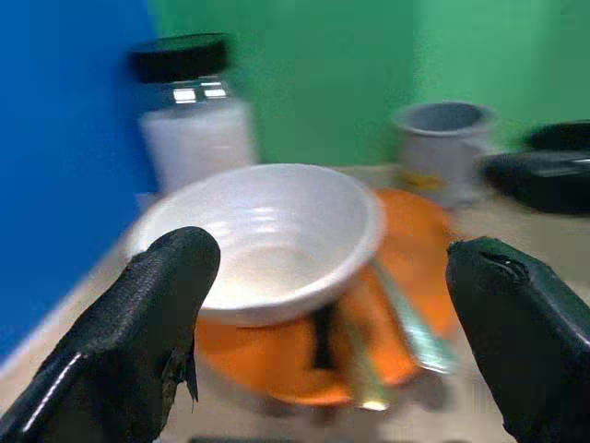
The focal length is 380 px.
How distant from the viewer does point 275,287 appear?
0.28 metres

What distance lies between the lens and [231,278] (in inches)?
11.10

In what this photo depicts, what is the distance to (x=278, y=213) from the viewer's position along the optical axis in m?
0.31

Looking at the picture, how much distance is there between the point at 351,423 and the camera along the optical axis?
0.692ft

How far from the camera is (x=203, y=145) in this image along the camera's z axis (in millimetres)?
360

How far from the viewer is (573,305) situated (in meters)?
0.07

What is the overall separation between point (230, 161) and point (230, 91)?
0.226 ft

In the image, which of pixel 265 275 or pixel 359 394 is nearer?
pixel 359 394

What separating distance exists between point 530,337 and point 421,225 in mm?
263

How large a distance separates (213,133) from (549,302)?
0.34 metres

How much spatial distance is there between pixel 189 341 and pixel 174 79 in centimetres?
29.4

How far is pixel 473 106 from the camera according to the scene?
350 millimetres

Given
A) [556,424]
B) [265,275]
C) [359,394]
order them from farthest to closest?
1. [265,275]
2. [359,394]
3. [556,424]

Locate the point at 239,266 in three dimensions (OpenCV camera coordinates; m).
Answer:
(-0.045, 0.034, 0.290)

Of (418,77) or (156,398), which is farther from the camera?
(418,77)

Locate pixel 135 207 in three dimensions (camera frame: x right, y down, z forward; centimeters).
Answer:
(-16.9, -1.6, 39.0)

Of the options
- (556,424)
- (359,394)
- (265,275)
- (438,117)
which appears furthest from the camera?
(438,117)

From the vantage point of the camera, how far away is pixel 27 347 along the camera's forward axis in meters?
0.28

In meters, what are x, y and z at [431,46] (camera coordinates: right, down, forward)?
(0.132, -0.174, 0.369)

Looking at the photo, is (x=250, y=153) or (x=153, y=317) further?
(x=250, y=153)

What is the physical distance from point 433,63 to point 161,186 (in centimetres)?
31.1

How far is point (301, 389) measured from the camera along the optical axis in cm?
20.7
